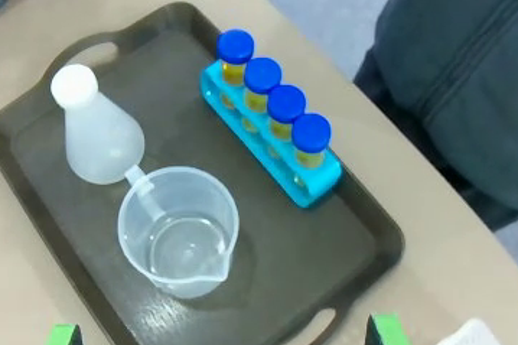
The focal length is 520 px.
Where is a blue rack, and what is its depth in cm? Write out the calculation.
Pixel: (305, 184)
Edges: (205, 70), (327, 191)
Span in pixels = √((327 − 205)² + (191 − 70)²) = 172 px
Physical span ≈ 17.3 cm
Depth = focal length × physical span ÷ span in pixels = 520 × 17.3 ÷ 172 = 52.3 cm
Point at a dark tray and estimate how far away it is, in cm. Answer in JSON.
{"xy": [305, 263], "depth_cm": 50.7}
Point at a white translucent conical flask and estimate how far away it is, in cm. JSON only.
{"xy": [106, 143], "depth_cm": 48.9}
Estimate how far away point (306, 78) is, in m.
0.587
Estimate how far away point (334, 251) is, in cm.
51.1
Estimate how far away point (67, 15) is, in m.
0.630
